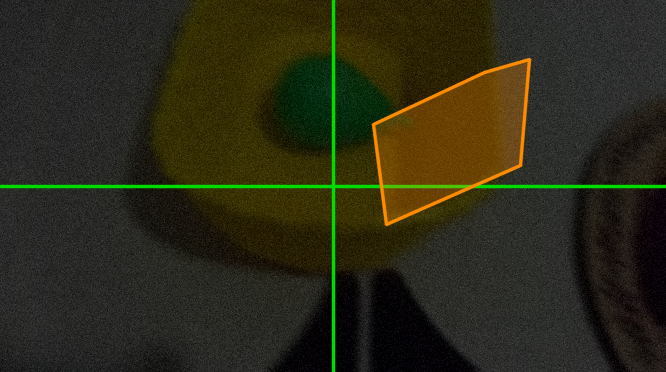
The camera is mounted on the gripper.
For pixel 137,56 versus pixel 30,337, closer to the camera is pixel 30,337.
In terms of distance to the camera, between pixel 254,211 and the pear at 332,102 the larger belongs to the pear at 332,102.
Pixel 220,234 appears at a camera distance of 400 mm.
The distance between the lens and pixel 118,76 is 451 mm.
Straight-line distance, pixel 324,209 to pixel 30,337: 232 mm.
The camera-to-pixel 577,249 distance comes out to 416 mm.
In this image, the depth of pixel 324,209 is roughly 416 mm.
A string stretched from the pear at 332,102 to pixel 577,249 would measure 216 mm.
